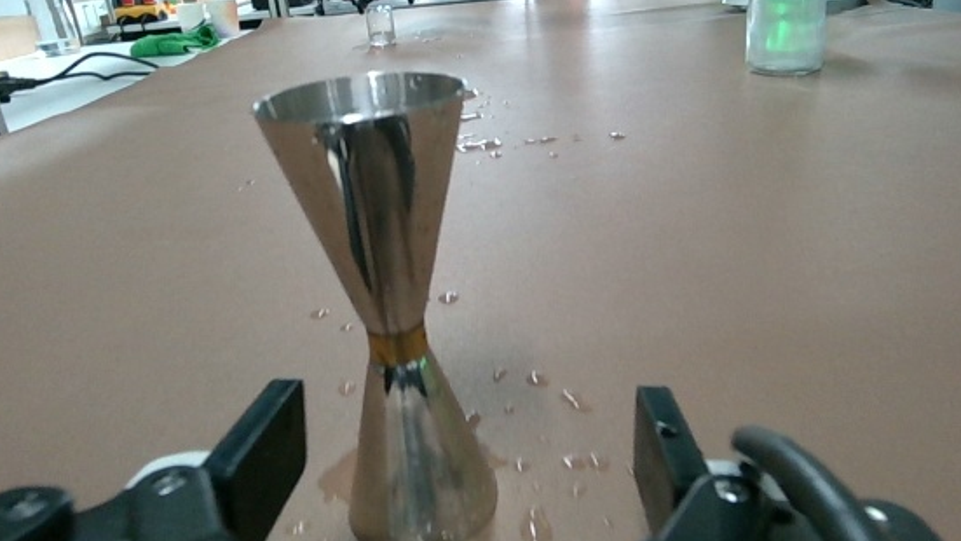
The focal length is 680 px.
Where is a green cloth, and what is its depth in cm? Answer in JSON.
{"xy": [159, 41], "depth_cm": 137.5}
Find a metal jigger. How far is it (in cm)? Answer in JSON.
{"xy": [363, 145], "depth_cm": 13.2}
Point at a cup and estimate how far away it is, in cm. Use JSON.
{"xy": [379, 14], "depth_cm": 114.6}
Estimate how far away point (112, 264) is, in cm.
36.3
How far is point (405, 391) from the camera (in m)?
0.167
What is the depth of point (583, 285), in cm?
29.8
